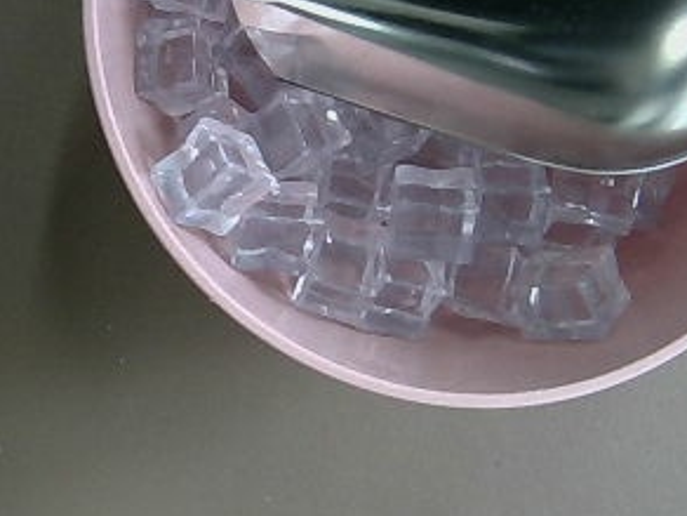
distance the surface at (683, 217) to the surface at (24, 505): 9 inches.
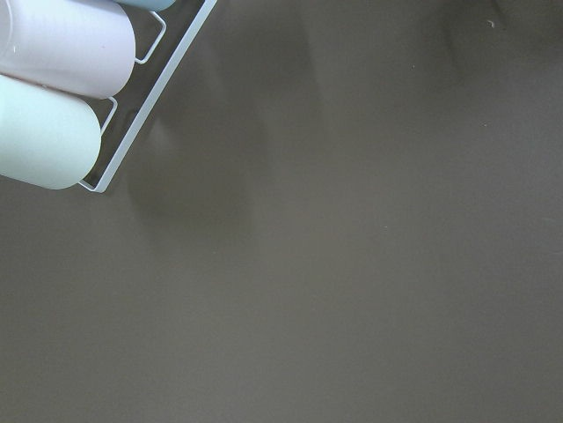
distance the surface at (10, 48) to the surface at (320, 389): 13 inches.
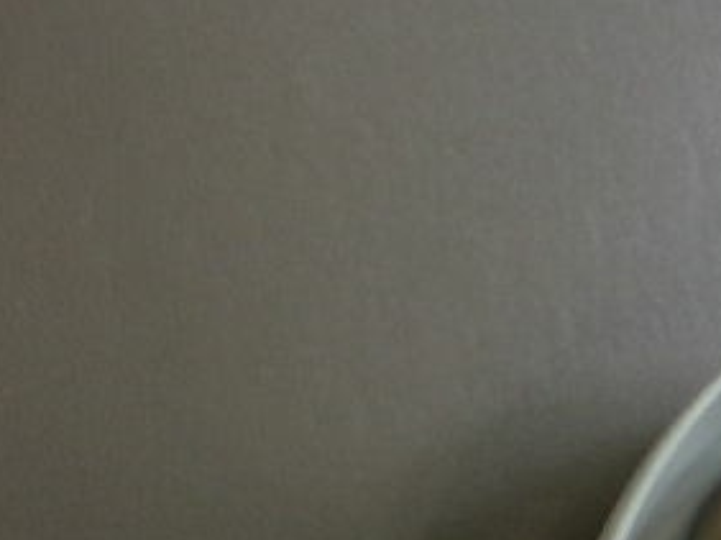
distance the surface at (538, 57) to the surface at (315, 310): 3 inches.
